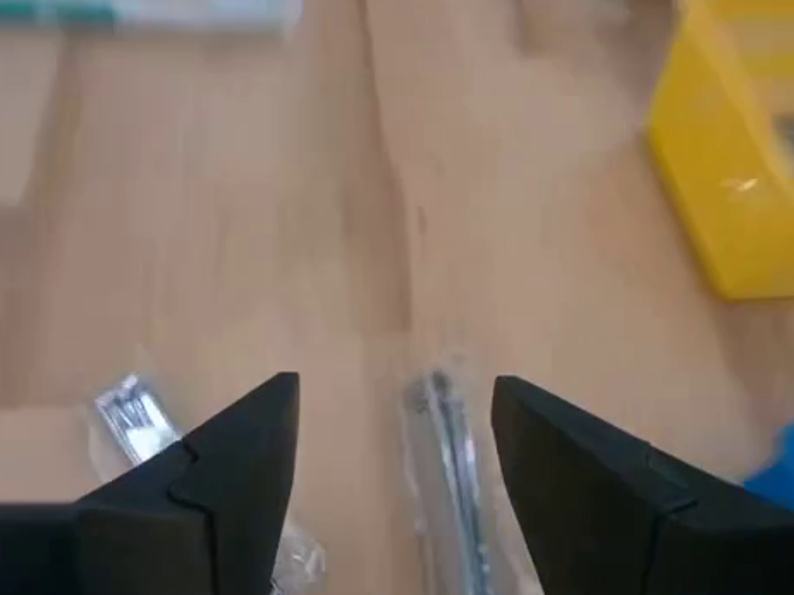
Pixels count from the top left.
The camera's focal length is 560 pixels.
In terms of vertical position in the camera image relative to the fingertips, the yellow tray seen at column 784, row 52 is further up.
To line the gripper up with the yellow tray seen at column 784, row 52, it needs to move 16.5 centimetres right.
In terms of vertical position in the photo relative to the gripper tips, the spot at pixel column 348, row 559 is further down.
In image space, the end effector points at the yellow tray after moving up.
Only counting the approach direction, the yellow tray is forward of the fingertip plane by 15.1 centimetres.
